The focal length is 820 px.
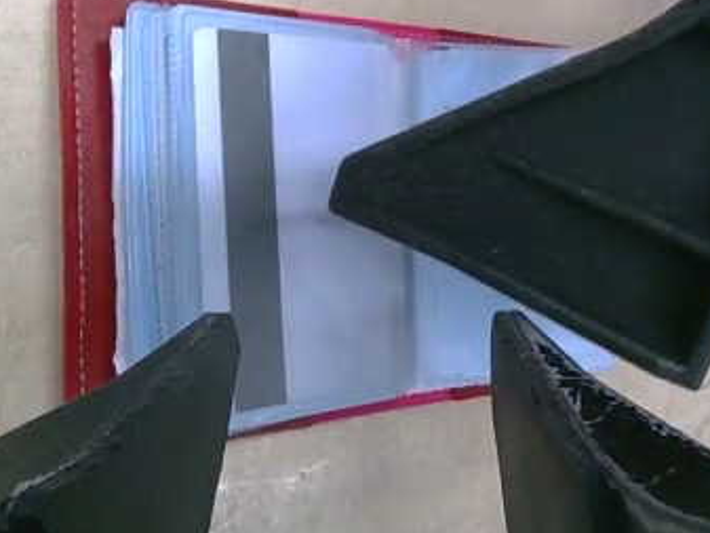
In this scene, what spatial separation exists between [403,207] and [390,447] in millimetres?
86

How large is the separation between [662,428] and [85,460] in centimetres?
6.2

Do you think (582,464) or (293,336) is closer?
(582,464)

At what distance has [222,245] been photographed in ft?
0.61

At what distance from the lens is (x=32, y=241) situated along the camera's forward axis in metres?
0.18

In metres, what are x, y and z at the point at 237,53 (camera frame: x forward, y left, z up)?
(0.185, 0.027, 0.048)

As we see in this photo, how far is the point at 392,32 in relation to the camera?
0.22m

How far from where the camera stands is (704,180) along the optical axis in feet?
0.46

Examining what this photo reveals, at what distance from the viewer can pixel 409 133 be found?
16.0 centimetres

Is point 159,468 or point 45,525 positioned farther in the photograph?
point 159,468

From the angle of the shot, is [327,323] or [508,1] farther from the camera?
[508,1]

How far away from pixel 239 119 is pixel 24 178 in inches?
1.85

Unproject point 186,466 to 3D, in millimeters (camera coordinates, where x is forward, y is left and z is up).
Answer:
(111, 22, -26)

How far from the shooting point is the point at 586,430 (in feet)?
0.30

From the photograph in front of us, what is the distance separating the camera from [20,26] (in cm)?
17.4

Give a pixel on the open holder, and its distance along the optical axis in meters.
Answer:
(91, 207), 0.180 meters

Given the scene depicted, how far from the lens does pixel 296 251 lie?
0.19 m
